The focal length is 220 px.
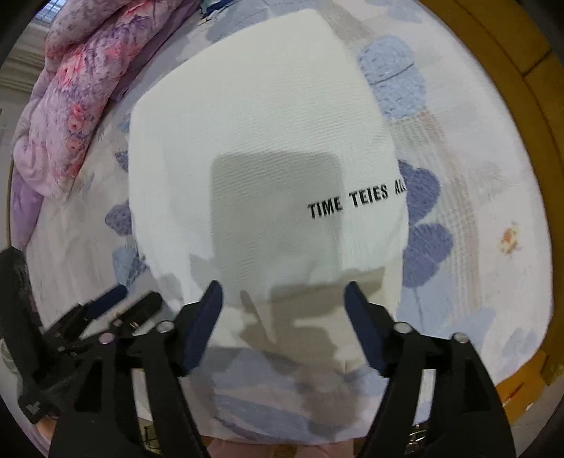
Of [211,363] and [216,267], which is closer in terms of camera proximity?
[216,267]

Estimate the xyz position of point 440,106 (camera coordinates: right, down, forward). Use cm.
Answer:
(20.4, -16.1, 18.8)

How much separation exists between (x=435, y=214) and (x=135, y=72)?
2.108 feet

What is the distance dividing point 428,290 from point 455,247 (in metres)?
0.062

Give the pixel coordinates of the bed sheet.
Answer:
[486,197]

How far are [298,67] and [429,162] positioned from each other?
0.588 ft

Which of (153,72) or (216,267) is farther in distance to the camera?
(153,72)

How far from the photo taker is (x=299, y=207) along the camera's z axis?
18.0 centimetres

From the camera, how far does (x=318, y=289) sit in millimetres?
202

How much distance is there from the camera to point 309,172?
176 mm

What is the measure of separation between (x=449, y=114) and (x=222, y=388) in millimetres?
552

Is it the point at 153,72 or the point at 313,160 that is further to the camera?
the point at 153,72

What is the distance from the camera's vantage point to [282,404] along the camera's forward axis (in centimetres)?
28.2

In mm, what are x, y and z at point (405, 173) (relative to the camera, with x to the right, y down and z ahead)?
(143, -67, 216)

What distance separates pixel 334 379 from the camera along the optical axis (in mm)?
255

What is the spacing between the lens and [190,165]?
0.193 metres

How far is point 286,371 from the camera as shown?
0.276 metres

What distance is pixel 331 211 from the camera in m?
0.181
